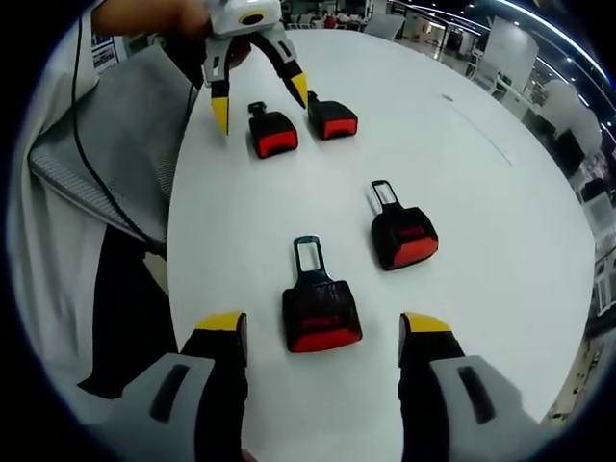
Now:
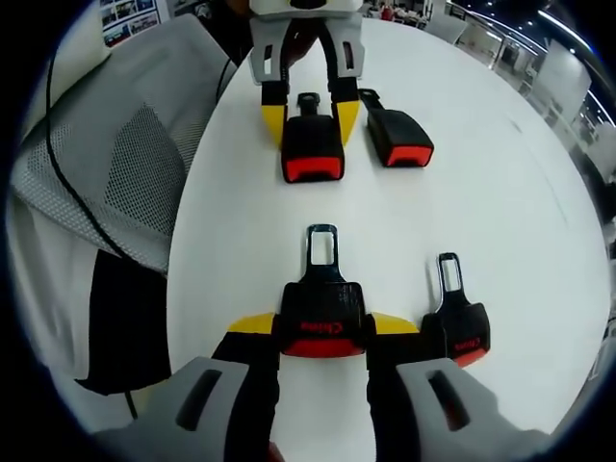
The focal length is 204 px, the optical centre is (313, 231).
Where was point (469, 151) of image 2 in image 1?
[396, 121]
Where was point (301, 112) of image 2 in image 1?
[254, 114]
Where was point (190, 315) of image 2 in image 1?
[190, 263]
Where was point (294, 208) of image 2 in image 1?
[260, 175]
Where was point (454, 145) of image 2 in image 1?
[382, 119]
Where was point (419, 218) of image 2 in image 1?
[354, 167]
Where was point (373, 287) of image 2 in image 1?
[327, 212]
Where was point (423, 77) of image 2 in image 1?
[355, 74]
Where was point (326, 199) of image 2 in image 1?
[283, 166]
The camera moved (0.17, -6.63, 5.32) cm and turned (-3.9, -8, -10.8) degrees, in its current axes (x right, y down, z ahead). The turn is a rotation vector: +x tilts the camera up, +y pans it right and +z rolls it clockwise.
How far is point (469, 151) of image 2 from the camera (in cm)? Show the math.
In image 1: (396, 121)
Lens distortion: too large to triangulate
Depth ≈ 21.1 cm
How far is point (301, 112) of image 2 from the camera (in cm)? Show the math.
In image 1: (254, 114)
Lens distortion: too large to triangulate
Depth ≈ 21.2 cm
